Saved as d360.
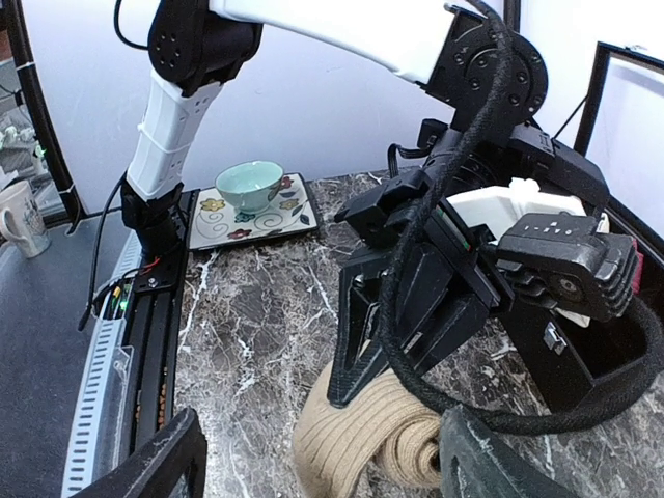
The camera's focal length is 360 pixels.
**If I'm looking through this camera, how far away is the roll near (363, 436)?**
Approx. 120 mm

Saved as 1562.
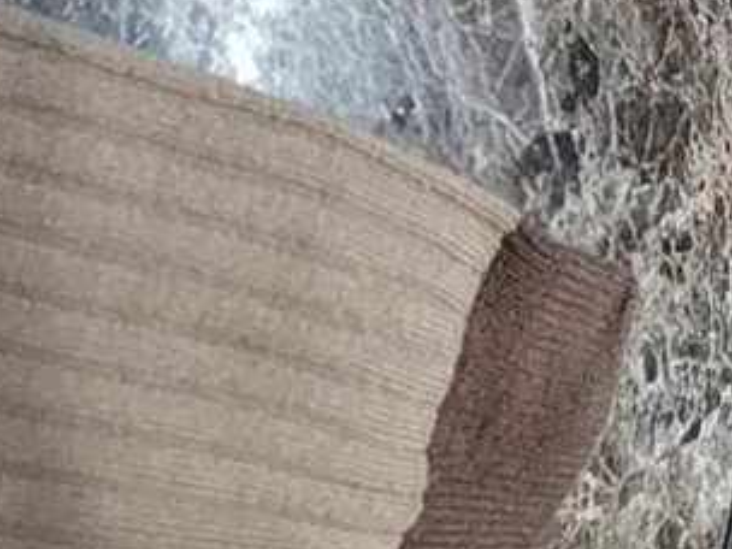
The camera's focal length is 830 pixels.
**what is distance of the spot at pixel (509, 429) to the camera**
Approx. 126 mm

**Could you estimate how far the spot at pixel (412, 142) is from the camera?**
Approx. 113 mm

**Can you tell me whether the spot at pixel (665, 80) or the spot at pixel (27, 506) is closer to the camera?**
The spot at pixel (27, 506)

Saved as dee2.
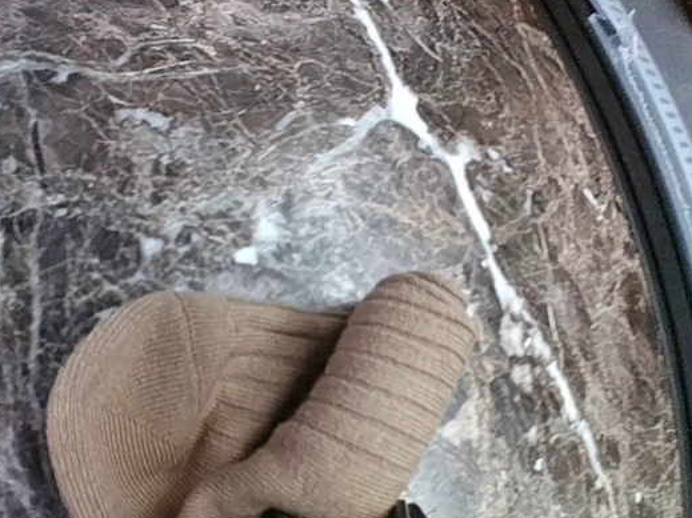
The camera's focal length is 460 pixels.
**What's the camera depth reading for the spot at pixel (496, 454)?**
Approx. 128 mm

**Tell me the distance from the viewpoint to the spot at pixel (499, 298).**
Approx. 144 mm

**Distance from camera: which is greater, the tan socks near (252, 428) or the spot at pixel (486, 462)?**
The spot at pixel (486, 462)

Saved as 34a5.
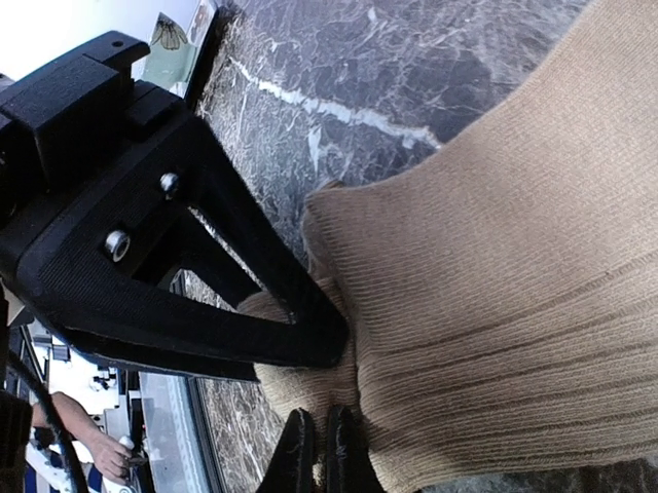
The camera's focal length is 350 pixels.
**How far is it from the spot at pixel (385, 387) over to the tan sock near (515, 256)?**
Approx. 47 mm

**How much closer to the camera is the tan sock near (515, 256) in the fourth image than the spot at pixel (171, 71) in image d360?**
197 mm

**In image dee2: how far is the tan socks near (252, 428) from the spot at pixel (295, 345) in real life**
Approx. 21 mm

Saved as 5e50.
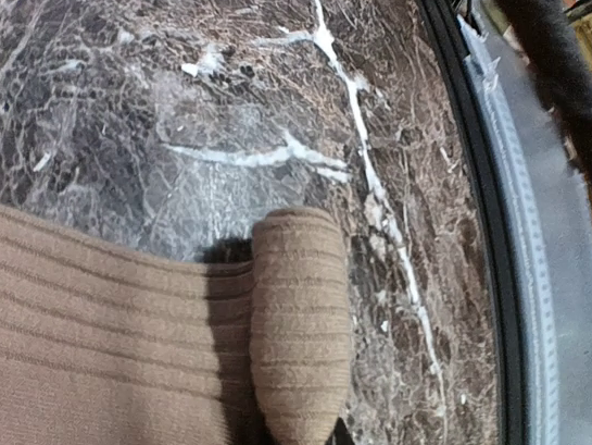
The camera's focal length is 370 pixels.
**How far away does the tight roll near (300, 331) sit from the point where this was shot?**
Approx. 81 mm

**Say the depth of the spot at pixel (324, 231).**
Approx. 92 mm

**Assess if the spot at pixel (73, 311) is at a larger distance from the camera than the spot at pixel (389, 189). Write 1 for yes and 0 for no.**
0

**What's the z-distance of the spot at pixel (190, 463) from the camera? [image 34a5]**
Approx. 259 mm

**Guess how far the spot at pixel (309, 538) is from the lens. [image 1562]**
Approx. 106 mm

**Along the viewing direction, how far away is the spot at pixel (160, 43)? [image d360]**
Approx. 245 mm

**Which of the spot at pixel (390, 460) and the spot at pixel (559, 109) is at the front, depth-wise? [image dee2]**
The spot at pixel (390, 460)

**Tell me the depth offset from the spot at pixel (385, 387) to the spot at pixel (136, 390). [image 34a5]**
Approx. 615 mm

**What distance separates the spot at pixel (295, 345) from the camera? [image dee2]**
Approx. 101 mm

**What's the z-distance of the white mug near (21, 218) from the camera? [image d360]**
Approx. 508 mm

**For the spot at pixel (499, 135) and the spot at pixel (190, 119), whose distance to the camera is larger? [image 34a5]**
The spot at pixel (190, 119)

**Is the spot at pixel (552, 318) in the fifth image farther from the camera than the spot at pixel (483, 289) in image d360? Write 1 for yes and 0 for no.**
1

